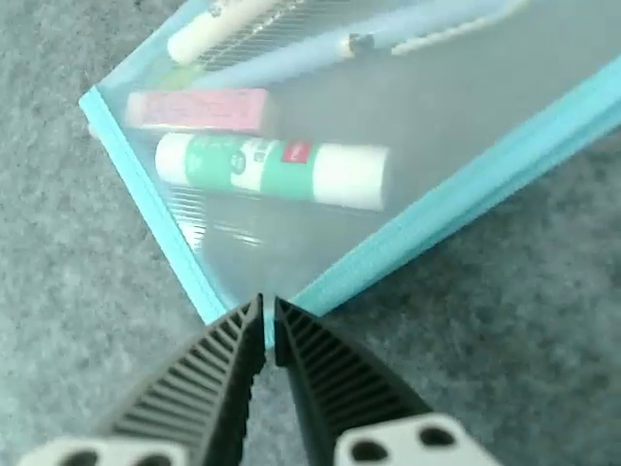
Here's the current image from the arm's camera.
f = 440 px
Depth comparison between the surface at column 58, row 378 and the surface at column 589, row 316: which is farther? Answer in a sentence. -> Between the surface at column 589, row 316 and the surface at column 58, row 378, the one that lies farther from the camera is the surface at column 58, row 378.
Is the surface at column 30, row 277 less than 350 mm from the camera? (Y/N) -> Y
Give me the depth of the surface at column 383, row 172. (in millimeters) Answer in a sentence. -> The surface at column 383, row 172 sits 138 mm from the camera.
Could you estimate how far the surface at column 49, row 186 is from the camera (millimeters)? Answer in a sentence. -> The surface at column 49, row 186 has a depth from the camera of 179 mm.
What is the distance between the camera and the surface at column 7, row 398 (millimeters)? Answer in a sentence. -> The z-distance from the camera to the surface at column 7, row 398 is 175 mm.
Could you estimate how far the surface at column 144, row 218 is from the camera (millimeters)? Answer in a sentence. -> The surface at column 144, row 218 is at a depth of 166 mm.
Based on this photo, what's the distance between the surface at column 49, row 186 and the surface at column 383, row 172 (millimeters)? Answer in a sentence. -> The distance from the surface at column 49, row 186 to the surface at column 383, row 172 is 135 mm.
